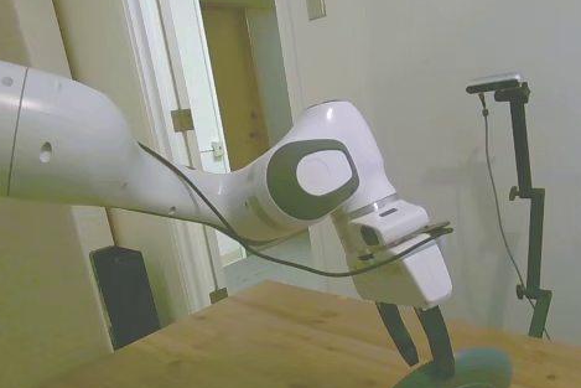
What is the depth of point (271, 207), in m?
0.505
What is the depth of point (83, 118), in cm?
38.7
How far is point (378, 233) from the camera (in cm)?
51.9
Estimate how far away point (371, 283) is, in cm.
63.1
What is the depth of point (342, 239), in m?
0.587
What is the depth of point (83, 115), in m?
0.387
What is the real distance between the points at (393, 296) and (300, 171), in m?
0.196
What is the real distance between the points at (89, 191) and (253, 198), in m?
0.164
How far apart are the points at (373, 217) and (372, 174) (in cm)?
5.2
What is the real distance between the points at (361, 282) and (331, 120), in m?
0.228
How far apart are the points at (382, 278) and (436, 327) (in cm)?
8.7
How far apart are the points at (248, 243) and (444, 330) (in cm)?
25.8
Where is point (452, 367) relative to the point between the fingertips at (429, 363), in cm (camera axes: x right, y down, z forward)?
1.9, -0.8, -4.3
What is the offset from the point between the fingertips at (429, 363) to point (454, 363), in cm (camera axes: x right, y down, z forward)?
2.1, -1.2, -4.3
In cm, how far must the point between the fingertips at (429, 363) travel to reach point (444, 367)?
5.0
